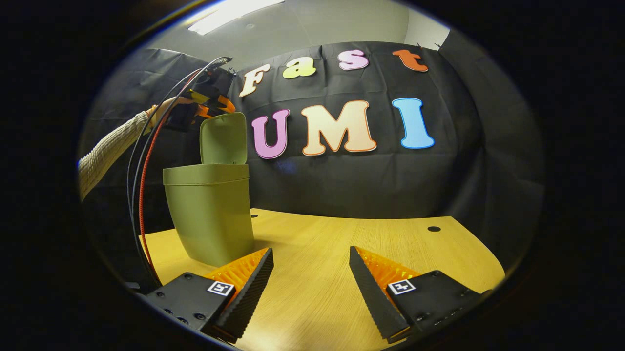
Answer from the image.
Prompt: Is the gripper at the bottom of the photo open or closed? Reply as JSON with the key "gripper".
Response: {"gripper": "open"}

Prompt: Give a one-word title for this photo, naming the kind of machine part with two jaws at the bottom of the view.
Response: Gripper

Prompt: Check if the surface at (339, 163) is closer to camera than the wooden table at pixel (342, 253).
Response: Nope.

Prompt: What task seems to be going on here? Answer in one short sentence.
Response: Someone seems to be using hand-held grippers to open or close the lid of a green bin.

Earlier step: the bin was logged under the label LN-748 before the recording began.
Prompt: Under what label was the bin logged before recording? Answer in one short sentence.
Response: The bin was logged under the label LN-748.

